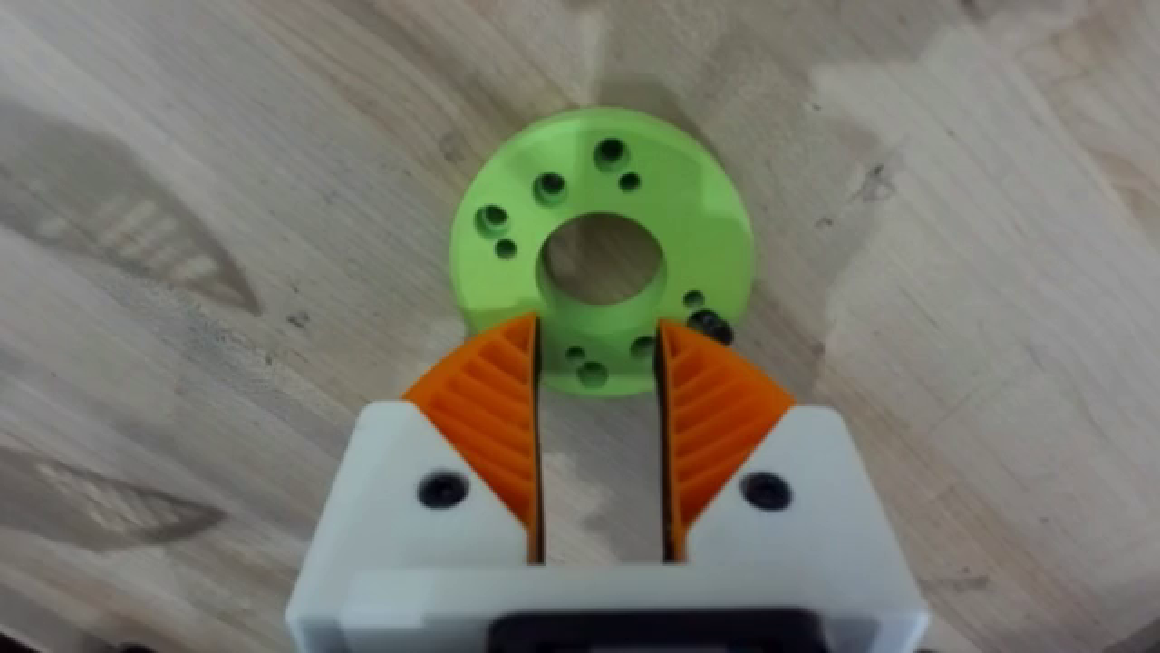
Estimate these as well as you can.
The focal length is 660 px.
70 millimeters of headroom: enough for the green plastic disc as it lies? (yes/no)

yes

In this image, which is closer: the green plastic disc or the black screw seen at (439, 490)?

the black screw

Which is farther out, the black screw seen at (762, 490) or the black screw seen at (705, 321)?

the black screw seen at (705, 321)

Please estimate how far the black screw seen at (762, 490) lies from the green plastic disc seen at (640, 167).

~94 millimeters

